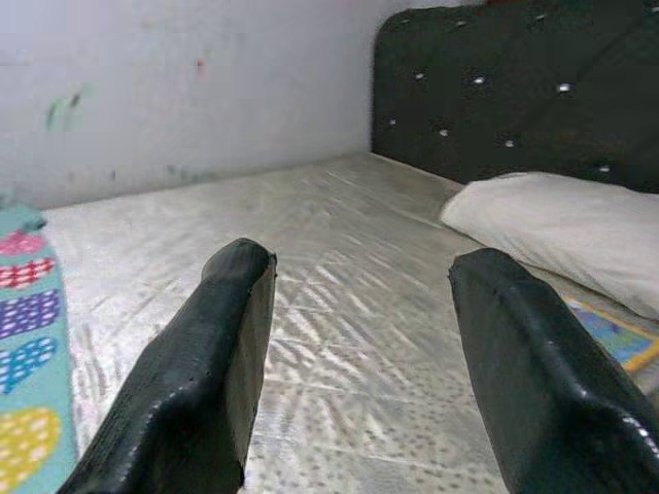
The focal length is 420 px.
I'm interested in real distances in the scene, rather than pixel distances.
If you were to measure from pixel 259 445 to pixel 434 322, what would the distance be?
38.1 centimetres

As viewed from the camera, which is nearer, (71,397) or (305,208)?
(71,397)

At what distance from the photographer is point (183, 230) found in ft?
3.79

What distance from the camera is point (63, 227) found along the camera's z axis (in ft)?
3.82

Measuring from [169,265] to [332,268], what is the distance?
0.38 metres

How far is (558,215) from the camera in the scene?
91.3 cm

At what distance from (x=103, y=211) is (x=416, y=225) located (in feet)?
3.07

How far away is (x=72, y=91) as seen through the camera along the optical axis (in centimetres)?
125.0

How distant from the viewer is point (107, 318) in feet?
2.62

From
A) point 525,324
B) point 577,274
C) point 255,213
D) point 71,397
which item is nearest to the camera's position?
point 525,324

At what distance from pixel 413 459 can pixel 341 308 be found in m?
0.34

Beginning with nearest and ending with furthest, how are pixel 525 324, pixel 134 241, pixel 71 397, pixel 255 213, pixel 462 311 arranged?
pixel 525 324 < pixel 462 311 < pixel 71 397 < pixel 134 241 < pixel 255 213

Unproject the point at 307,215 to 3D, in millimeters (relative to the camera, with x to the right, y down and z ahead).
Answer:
(-63, -81, 1239)

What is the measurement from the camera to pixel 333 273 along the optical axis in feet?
3.07

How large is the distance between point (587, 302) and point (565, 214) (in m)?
0.19

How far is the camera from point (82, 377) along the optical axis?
2.173 feet

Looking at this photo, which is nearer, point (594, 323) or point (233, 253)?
point (233, 253)

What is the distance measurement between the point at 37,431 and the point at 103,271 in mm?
448

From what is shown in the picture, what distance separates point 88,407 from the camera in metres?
0.61

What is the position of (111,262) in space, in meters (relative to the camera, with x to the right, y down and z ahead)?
(-0.513, 0.047, 0.991)

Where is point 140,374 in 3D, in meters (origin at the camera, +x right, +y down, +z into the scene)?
(-0.027, 0.019, 0.060)

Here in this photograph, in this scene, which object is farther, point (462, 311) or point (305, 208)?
point (305, 208)

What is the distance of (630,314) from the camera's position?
0.80m
